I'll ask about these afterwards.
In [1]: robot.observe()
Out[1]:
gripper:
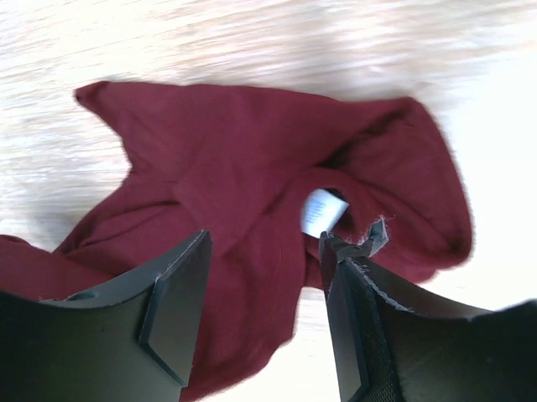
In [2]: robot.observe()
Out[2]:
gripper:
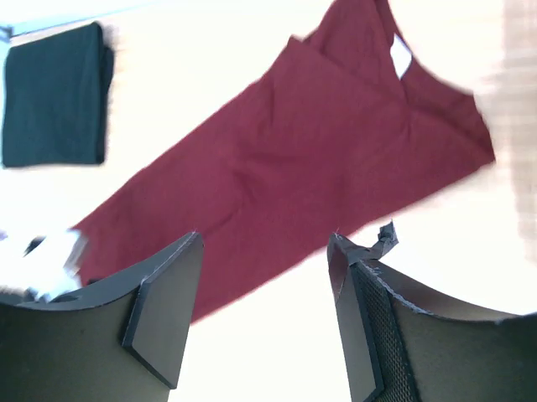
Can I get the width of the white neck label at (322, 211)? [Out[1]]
2.3 cm

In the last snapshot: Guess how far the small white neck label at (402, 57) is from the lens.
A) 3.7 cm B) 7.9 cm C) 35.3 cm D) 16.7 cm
C

